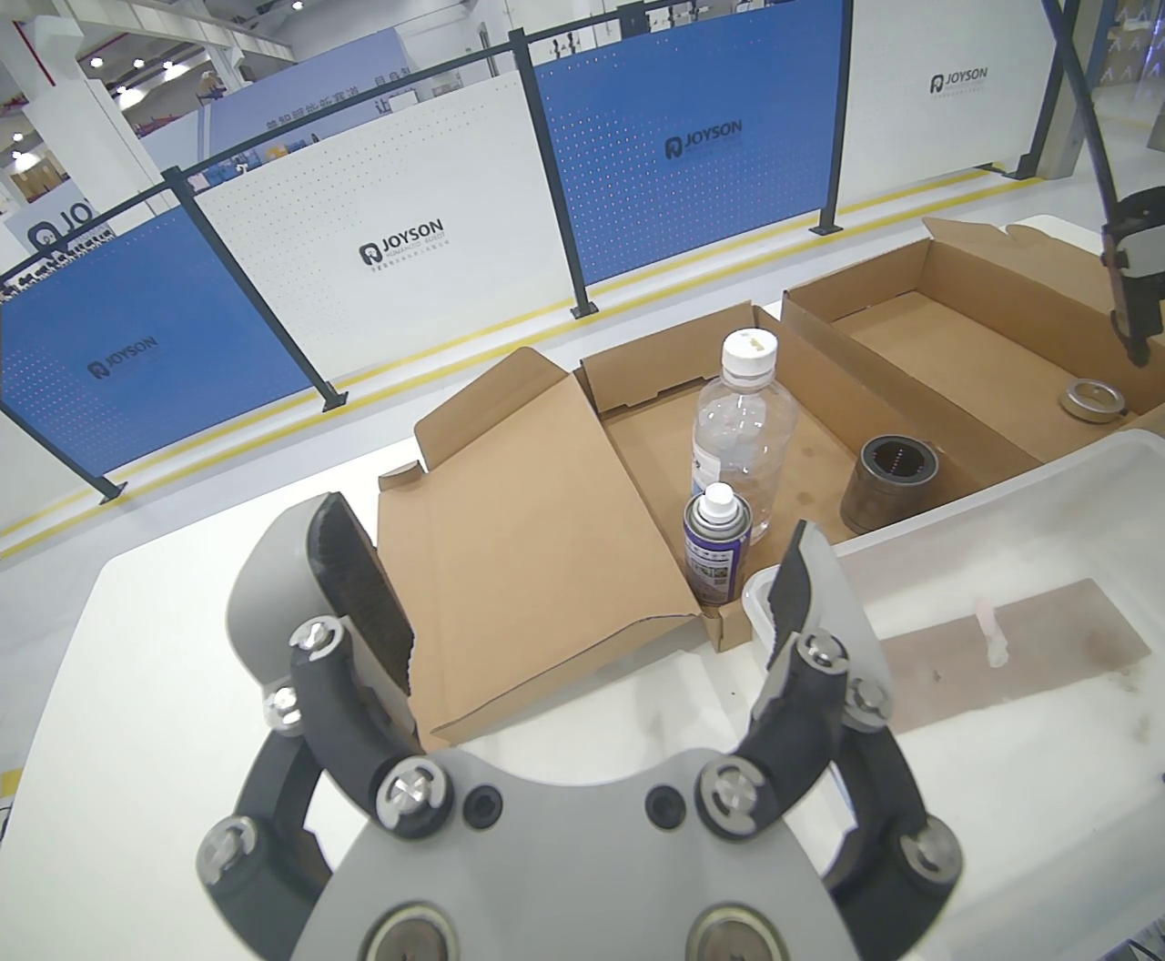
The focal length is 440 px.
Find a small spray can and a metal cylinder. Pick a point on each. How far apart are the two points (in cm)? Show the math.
Small spray can: at (717, 519), depth ≈ 27.3 cm
Metal cylinder: at (892, 479), depth ≈ 30.1 cm
Difference across the image ≈ 13.7 cm
Depth difference = 30.1 - 27.3 = 2.8 cm
Distance = √(difference across the image² + depth difference²) = √(13.7² + 2.8²) = 14.0 cm
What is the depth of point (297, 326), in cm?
213.0
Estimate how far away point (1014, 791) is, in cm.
22.8
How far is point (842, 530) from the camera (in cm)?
36.0
